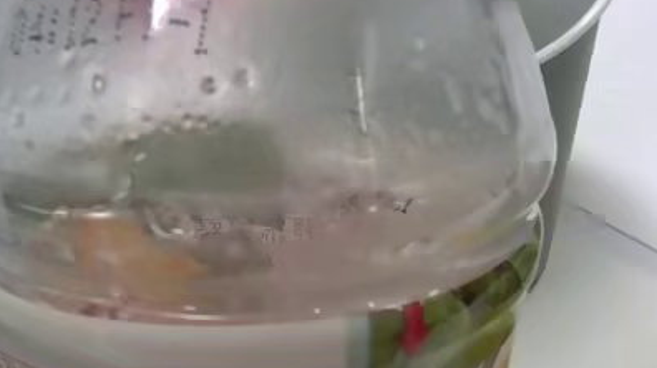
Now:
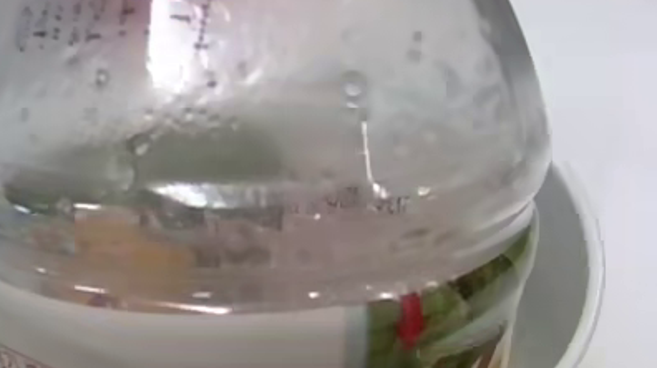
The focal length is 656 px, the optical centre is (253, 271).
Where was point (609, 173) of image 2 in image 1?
[631, 32]
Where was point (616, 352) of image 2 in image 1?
out of view
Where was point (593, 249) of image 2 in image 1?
out of view
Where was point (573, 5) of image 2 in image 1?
out of view
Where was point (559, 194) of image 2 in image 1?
out of view
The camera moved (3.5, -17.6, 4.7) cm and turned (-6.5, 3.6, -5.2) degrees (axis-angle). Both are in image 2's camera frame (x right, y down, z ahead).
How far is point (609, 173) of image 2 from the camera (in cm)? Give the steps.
Match in image 1: (631, 32)
Lens distortion: too large to triangulate
Estimated depth ≈ 54.3 cm
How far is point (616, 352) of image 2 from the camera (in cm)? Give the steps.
Match in image 1: out of view, so can't triangulate
Estimated depth ≈ 46.6 cm
